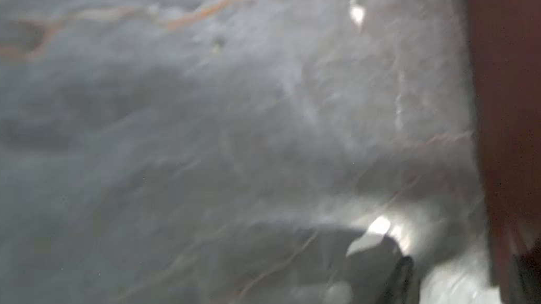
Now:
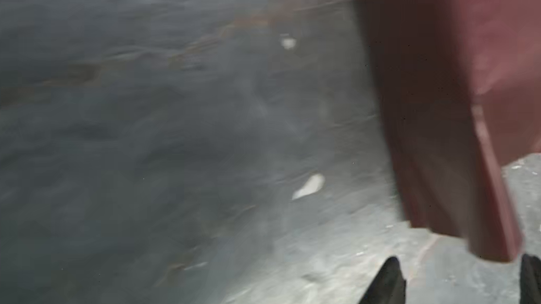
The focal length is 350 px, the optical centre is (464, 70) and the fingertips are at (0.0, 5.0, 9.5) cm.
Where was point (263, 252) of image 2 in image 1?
out of view
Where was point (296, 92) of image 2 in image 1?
[362, 92]
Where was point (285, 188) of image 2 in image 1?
[335, 237]
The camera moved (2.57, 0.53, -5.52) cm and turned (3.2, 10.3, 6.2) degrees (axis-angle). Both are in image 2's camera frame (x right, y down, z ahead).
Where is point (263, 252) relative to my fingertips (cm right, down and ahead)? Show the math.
In image 1: out of view, so can't triangulate
Depth by eye ≈ 12.5 cm
Right of the camera ≈ -7.2 cm
Down from the camera ≈ 6.1 cm
Offset = (right, down, depth) − fingertips = (-7.2, 6.1, 12.5) − (0.0, 5.0, 9.5) = (-7.2, 1.1, 3.0) cm
Between the fingers? no
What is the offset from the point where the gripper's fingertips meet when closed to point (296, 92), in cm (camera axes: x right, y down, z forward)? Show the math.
In image 1: (362, 92)
Lens distortion: small
With the camera's turn undone = (362, 92) rotated by (-3.2, -10.3, -6.2) degrees = (293, 129)
Disparity in y = 129 − 92 = 37 px
Pixels from centre = 129 − 70 = 59 px
Depth = (focal length × move down − pixels from centre × move ahead) / disparity = (350 × 0.53 − 59 × (-5.52)) / 37 = (185.5 − (-325.68)) / 37 = 511.18 / 37 = 13.8 cm
Right of the camera = (x − centre x) × depth / focal length = (296 − 464) × 13.8 / 350 = -6.6 cm
Down from the camera = (y − centre y) × depth / focal length = (92 − 70) × 13.8 / 350 = 0.9 cm
Offset = (right, down, depth) − fingertips = (-6.6, 0.9, 13.8) − (0.0, 5.0, 9.5) = (-6.6, -4.1, 4.3) cm
Between the fingers? no
